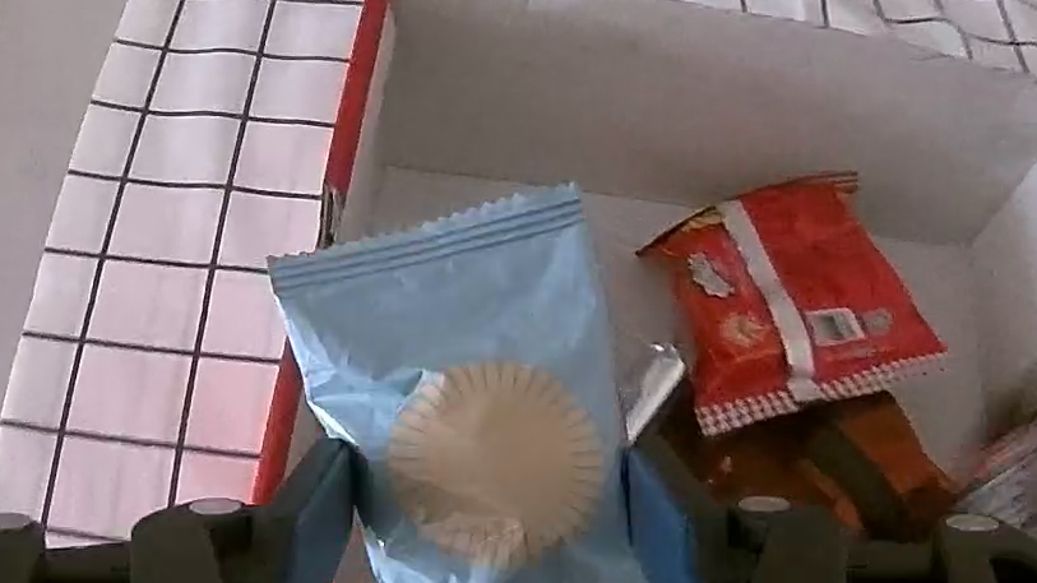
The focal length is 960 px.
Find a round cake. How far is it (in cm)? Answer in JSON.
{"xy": [475, 403], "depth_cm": 13.7}
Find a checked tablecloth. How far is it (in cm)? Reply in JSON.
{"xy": [271, 19], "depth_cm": 43.5}
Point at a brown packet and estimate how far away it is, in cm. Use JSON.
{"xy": [829, 468], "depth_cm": 29.8}
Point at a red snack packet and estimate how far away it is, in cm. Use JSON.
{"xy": [792, 306], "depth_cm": 32.5}
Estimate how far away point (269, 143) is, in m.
0.397
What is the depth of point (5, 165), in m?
0.382
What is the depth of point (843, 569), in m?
0.084
